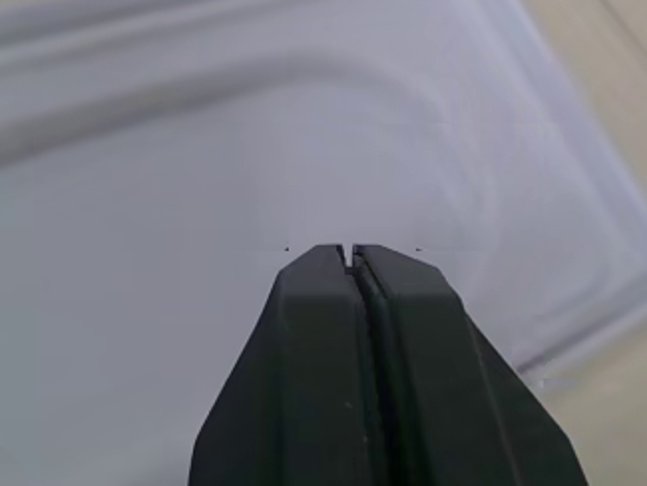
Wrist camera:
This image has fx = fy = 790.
> How far is the surface at 612,2 from where the picture was taken?
That's 20.4 centimeters.
> How far is the surface at 405,34 from where the picture was taken?
That's 16.5 centimeters.
> How far is the surface at 369,140 from where the picture was taken?
That's 14.6 centimeters.
> How far is the surface at 564,26 from where the picture was taken?
That's 19.4 centimeters.
